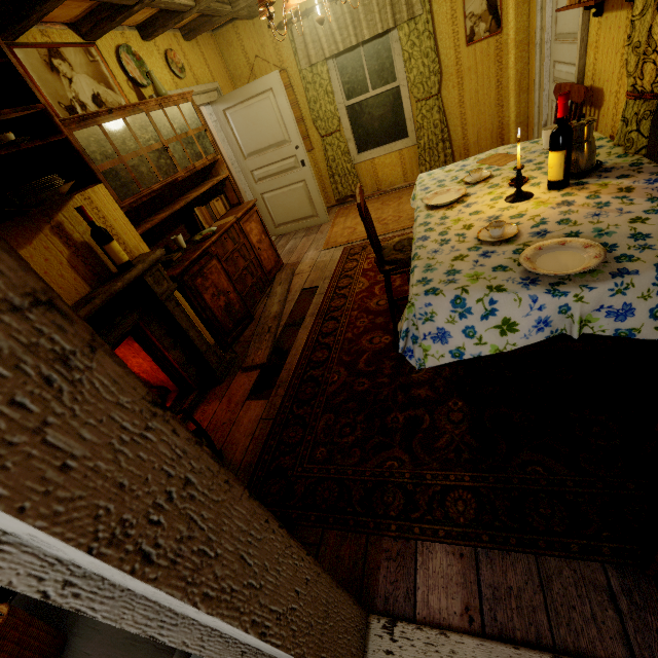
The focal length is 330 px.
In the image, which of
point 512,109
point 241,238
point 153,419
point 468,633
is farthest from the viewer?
point 512,109

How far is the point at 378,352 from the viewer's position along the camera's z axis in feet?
8.66

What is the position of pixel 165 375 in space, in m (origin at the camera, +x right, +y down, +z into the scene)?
(-1.39, 0.40, 2.80)

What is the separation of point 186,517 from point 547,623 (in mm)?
1437

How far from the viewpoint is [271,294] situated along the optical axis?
4.03m

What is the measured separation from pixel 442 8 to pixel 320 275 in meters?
3.73

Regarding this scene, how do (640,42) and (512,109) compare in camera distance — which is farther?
(512,109)

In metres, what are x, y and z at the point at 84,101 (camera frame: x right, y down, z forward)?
(-2.19, -2.04, 2.95)

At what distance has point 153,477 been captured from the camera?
1.82 feet

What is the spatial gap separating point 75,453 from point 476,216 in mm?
2145

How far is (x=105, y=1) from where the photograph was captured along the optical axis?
8.30 feet

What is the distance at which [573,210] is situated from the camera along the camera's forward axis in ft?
5.51

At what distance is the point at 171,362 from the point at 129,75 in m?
3.08

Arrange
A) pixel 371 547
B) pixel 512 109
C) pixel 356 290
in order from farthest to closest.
pixel 512 109 > pixel 356 290 > pixel 371 547

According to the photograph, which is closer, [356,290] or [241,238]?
[356,290]

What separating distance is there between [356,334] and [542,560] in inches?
75.2

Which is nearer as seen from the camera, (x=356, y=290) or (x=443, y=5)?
(x=356, y=290)

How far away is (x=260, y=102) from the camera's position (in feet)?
14.9

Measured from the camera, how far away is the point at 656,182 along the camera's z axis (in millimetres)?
1624

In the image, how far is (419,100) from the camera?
475cm

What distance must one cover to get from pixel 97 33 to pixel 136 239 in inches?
81.3

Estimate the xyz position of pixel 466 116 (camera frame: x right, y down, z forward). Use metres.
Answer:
(2.02, -3.12, 4.84)

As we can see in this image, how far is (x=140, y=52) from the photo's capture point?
359 centimetres
